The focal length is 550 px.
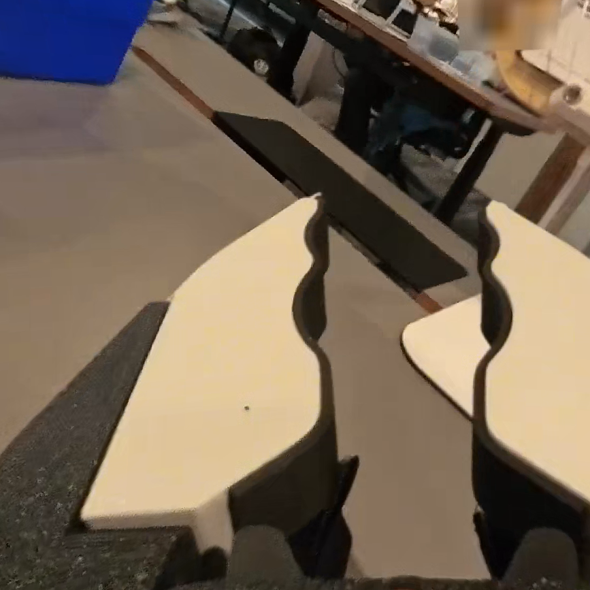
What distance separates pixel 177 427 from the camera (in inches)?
3.03

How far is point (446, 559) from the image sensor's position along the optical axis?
212 millimetres

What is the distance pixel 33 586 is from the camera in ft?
0.209

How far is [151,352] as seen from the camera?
3.53 inches

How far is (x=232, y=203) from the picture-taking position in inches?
14.62

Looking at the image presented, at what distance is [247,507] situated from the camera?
69 millimetres

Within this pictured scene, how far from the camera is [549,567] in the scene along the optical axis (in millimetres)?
54
